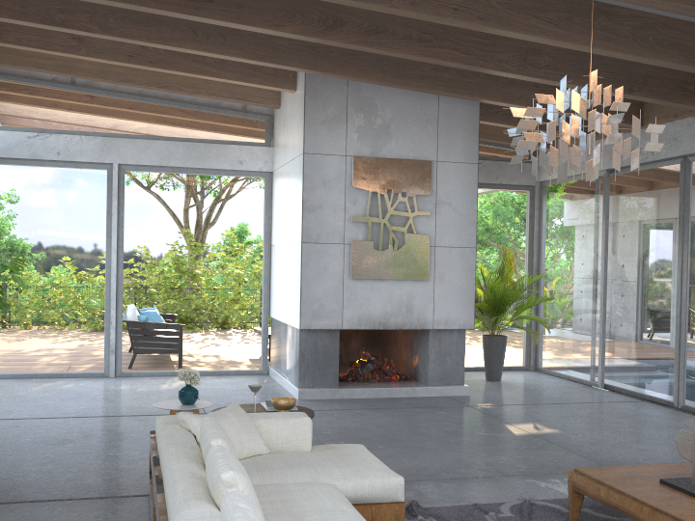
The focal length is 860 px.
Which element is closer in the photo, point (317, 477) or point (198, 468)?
point (198, 468)

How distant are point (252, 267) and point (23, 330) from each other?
290 cm

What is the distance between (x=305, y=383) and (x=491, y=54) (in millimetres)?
4044

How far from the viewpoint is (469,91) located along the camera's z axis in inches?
360

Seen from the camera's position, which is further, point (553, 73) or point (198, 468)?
point (553, 73)

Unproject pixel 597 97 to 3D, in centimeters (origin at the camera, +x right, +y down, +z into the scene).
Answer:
(120, -78, 407)

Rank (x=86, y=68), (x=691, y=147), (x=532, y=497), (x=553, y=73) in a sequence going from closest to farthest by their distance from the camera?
(x=532, y=497) → (x=553, y=73) → (x=691, y=147) → (x=86, y=68)

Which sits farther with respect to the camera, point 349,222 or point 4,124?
point 4,124

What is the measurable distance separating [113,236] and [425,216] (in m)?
4.00

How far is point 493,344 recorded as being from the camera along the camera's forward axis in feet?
36.1

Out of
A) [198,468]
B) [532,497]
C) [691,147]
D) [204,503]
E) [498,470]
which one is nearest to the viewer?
[204,503]

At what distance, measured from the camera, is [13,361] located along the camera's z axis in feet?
35.0

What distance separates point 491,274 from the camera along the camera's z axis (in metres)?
11.0

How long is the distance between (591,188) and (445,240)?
243cm

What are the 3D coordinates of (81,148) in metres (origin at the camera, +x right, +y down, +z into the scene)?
(-3.28, -1.38, 10.79)

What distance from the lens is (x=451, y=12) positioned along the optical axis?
6597mm

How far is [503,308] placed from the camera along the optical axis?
35.8 feet

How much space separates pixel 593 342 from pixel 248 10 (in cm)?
608

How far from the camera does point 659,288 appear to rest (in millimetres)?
9524

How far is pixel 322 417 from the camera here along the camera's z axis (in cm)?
830

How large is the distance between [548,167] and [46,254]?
26.3 feet

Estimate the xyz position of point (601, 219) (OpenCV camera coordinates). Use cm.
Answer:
(319, -52, 1062)

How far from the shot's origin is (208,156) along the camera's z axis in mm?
11164
